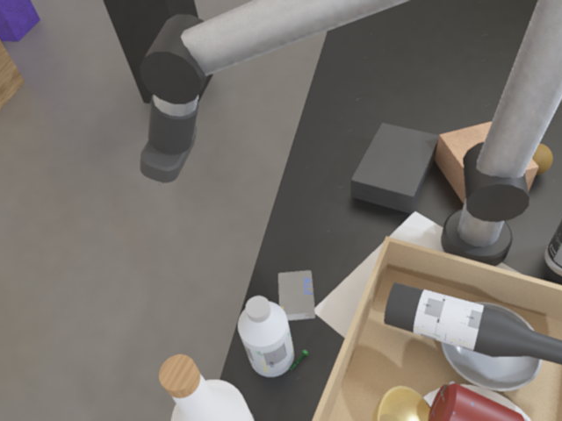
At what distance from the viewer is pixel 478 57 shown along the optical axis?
1.113m

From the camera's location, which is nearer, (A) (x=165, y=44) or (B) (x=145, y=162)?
(A) (x=165, y=44)

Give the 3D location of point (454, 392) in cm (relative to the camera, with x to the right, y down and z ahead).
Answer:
(19.3, 20.3, 54.9)

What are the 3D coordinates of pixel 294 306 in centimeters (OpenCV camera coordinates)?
(2.1, 14.9, 75.5)

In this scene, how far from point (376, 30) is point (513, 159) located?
740mm

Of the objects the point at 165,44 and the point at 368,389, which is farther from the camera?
the point at 368,389

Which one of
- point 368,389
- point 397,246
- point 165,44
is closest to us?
point 165,44

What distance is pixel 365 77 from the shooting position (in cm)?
111.2

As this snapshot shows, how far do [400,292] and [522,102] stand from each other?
0.277 m

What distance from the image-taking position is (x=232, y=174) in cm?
204.3

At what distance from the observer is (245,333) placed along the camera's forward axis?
61.8 centimetres

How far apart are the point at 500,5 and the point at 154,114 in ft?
3.298

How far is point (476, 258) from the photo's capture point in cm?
73.9

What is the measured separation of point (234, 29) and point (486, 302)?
1.708ft

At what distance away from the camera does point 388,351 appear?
69.1cm

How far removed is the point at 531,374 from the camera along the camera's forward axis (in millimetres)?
627

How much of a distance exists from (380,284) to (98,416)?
1.099m

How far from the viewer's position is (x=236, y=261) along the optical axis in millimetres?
1754

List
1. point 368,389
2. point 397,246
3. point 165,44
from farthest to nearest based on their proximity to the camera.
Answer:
point 397,246
point 368,389
point 165,44

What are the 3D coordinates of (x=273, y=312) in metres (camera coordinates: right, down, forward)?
(-0.010, 0.129, 0.617)

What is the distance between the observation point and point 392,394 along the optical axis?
0.584 meters

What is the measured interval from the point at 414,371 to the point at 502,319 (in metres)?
0.138
